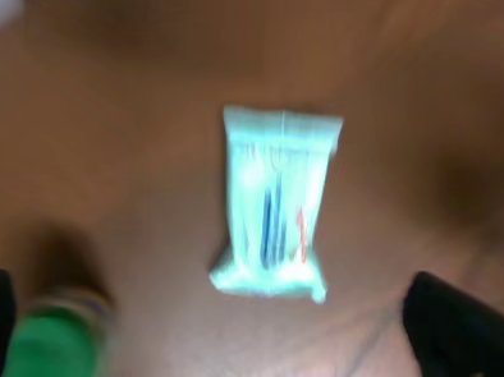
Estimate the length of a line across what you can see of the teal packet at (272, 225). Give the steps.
True span ≈ 14.0 cm
Endpoints: (266, 296), (283, 111)
Span in the image = √((283 - 266)² + (296 - 111)²) = 186 px
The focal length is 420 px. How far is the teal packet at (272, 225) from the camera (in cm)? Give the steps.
Distance = focal length · true span / span in the image = 420 · 14.0 / 186 = 31.6 cm
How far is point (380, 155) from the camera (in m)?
0.32
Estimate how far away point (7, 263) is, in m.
0.31
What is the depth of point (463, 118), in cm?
32.6
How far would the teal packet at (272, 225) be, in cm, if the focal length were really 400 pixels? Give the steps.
Distance = focal length · true span / span in the image = 400 · 14.0 / 186 = 30.1 cm
